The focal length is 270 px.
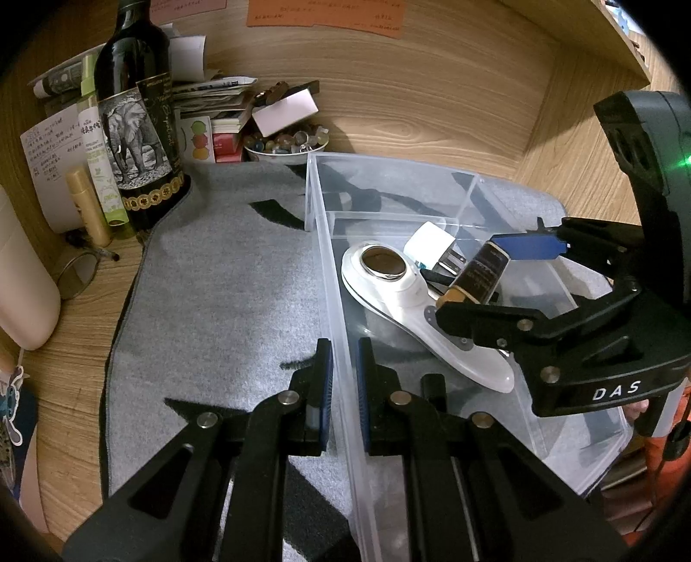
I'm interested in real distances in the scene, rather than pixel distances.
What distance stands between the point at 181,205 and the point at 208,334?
5.08 inches

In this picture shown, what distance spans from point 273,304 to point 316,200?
0.079m

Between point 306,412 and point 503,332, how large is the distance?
8.3 cm

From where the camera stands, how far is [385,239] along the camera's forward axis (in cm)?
24.9

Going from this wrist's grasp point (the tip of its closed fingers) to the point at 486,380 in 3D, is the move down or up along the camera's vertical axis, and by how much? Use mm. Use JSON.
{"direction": "down", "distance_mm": 32}

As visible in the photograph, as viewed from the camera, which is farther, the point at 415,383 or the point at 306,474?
the point at 415,383

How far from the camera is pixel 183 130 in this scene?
0.208 meters

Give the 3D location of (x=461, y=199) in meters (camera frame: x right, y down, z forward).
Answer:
(0.115, -0.079, 0.236)

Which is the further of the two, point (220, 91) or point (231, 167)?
point (231, 167)

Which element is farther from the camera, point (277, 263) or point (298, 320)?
point (277, 263)

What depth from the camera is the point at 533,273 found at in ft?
0.529

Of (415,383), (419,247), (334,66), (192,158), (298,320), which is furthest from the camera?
(334,66)

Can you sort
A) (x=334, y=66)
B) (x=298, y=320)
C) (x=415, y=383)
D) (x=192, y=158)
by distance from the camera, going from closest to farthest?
(x=415, y=383), (x=298, y=320), (x=192, y=158), (x=334, y=66)

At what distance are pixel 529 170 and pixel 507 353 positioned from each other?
1.467 ft

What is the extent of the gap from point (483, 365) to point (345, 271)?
0.113 m

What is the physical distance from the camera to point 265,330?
0.171 metres

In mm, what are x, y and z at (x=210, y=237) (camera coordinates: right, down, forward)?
(-122, -38, 217)

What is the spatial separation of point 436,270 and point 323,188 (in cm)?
11.3

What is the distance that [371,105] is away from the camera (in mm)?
332

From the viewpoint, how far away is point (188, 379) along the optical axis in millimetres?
137

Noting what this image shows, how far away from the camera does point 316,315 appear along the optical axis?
0.186 m

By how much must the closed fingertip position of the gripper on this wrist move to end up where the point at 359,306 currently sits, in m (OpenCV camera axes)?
(0.011, -0.015, 0.064)

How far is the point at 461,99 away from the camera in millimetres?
333

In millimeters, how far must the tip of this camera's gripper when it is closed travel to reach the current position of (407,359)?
61

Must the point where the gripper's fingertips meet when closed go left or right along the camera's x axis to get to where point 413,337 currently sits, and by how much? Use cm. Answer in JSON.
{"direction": "right", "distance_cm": 4.9}

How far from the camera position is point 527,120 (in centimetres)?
35.8

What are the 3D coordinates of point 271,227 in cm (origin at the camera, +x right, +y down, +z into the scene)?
(-6.9, -4.8, 23.7)
